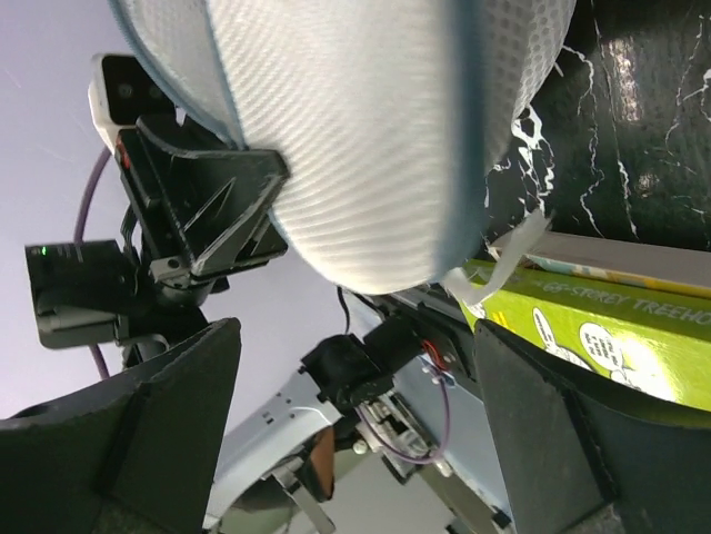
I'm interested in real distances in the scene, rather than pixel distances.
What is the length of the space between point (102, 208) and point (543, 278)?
25.44 inches

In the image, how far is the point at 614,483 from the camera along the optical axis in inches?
2.66

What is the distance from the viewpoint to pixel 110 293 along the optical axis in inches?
11.11

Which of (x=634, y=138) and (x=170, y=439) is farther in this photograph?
(x=634, y=138)

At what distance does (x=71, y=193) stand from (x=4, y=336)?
0.23 metres

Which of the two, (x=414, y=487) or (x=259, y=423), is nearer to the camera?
(x=259, y=423)

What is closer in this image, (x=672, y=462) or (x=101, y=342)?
(x=672, y=462)

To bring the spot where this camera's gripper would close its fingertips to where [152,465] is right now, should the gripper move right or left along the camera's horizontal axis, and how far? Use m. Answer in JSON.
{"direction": "left", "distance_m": 0.040}

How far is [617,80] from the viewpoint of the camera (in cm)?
17.4

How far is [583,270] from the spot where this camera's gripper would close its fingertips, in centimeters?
13.2

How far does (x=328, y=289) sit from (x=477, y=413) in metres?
0.39

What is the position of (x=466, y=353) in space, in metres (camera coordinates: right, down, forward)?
(0.118, 0.090, 0.483)

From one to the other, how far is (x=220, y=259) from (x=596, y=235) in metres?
0.20

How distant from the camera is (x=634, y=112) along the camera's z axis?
6.90 inches

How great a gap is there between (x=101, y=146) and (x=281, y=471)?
2.203ft

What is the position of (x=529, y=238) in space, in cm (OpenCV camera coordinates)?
(10.0, -1.9, 25.5)

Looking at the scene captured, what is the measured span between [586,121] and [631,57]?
35mm

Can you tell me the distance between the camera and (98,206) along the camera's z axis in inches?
25.40

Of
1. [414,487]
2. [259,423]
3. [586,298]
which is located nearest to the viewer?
[586,298]

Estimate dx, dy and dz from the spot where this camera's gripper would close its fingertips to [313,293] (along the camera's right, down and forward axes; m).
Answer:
(-0.088, 0.022, 0.699)

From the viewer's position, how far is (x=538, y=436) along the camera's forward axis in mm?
96

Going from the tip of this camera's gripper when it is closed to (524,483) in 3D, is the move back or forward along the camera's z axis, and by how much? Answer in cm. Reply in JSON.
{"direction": "back", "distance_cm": 4.5}

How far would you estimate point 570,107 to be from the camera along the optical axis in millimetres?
199

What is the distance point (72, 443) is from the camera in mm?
63

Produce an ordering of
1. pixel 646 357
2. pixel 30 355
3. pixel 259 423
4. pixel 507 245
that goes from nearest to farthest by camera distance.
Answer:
1. pixel 646 357
2. pixel 507 245
3. pixel 259 423
4. pixel 30 355

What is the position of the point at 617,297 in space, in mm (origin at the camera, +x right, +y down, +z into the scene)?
(115, 12, 193)

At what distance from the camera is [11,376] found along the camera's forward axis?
65.0 centimetres
